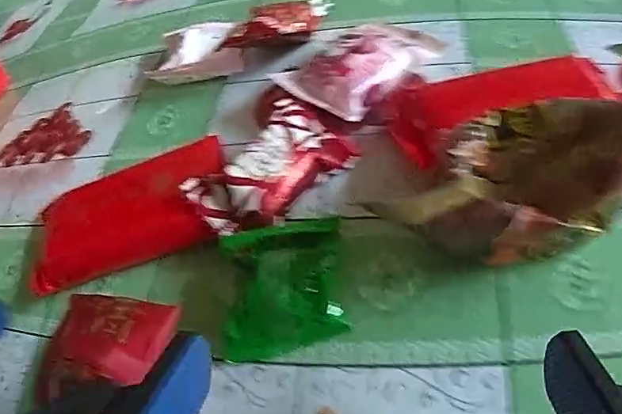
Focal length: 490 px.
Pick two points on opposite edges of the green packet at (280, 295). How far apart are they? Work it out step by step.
True size ≈ 4.5 cm
Endpoints: (274, 226), (286, 354)
Size in pixels = √((286 - 274)² + (354 - 226)²) = 129 px
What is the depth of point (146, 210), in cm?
18.6
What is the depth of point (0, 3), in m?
0.478
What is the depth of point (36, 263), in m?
0.181
